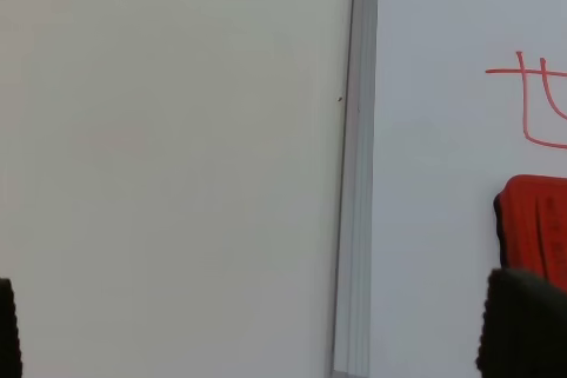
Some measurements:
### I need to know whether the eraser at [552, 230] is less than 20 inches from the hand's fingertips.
yes

